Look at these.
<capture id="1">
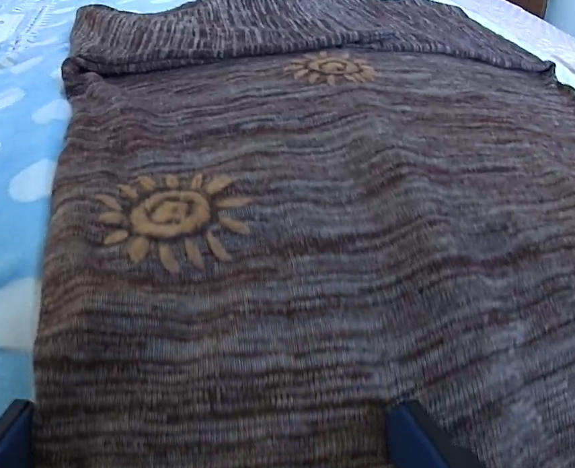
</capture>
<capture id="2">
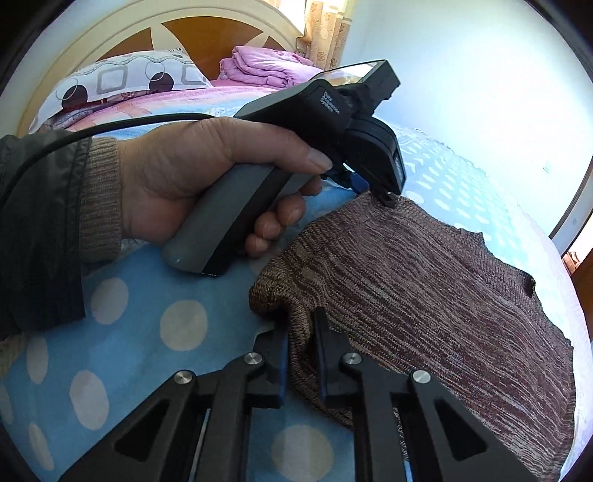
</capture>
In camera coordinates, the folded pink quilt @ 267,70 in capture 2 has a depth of 0.708 metres.
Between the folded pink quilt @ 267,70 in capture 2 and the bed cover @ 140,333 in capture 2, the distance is 1.014 metres.
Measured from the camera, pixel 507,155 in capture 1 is 0.192 metres away.
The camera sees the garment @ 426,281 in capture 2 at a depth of 0.152 metres.
